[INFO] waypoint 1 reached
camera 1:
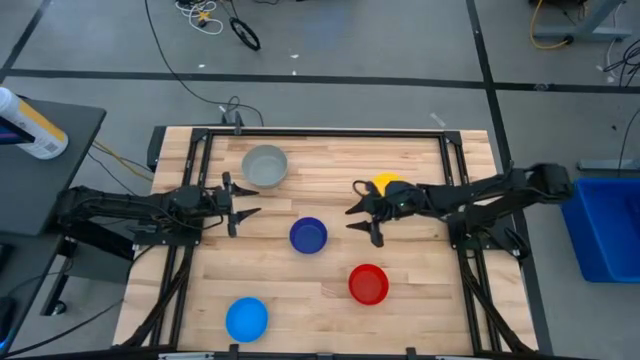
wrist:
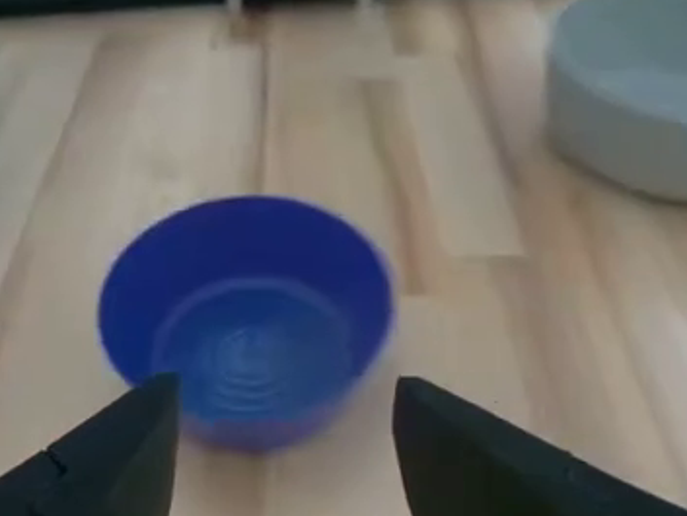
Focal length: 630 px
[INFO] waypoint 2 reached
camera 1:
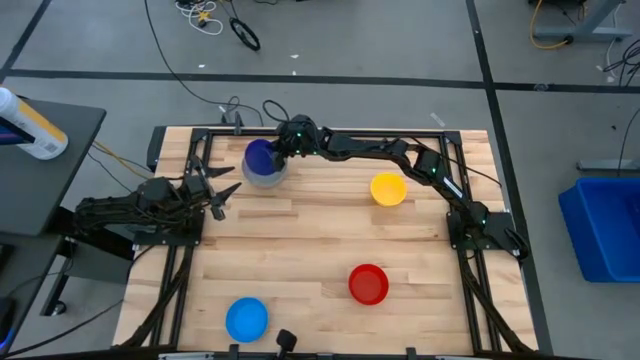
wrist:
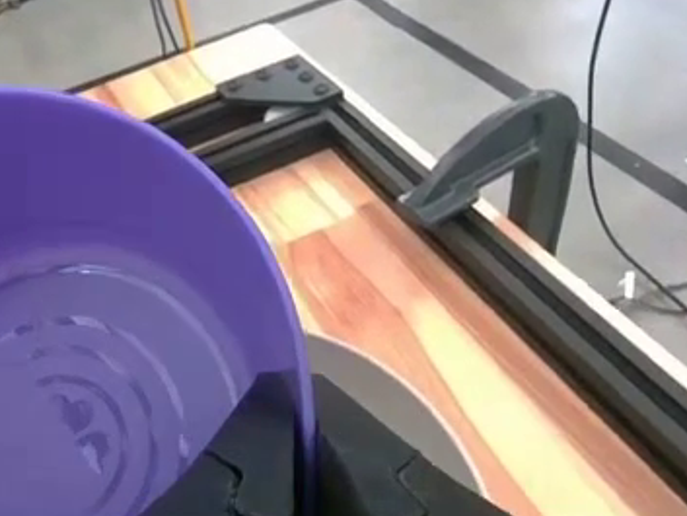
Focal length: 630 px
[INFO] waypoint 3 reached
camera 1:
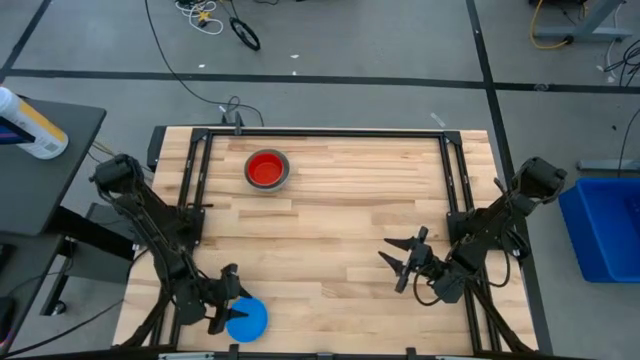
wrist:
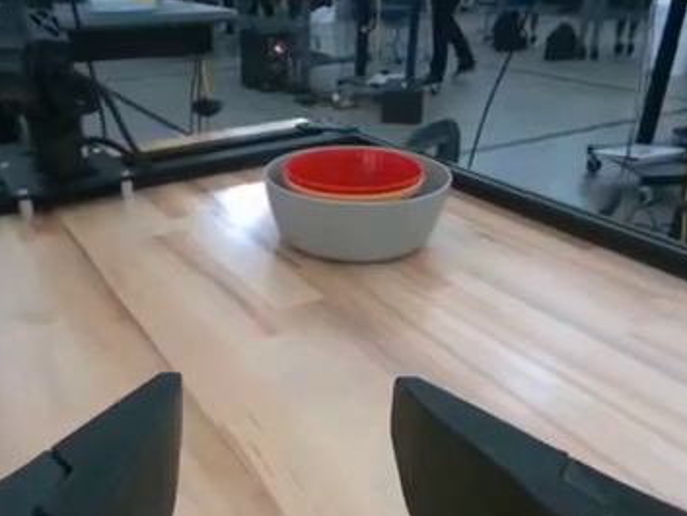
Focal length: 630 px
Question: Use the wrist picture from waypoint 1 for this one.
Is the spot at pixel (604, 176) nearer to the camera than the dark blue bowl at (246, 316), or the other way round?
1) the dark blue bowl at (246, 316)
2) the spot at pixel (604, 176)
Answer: 1)

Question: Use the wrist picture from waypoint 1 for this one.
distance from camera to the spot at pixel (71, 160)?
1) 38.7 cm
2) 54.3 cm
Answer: 1)

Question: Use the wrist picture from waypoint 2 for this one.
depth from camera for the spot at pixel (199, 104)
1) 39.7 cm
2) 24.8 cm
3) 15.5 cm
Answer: 1)

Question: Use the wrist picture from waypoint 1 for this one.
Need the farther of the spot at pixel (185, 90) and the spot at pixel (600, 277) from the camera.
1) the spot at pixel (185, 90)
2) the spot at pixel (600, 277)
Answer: 1)

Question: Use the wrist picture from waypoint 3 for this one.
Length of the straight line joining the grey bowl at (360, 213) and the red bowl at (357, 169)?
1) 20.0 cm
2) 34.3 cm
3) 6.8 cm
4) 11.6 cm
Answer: 4)

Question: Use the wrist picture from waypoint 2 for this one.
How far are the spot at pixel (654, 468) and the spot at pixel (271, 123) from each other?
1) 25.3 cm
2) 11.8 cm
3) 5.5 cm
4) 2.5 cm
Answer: 1)

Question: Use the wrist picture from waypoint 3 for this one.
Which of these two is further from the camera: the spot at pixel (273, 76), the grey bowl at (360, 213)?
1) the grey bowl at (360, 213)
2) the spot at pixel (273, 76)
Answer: 2)

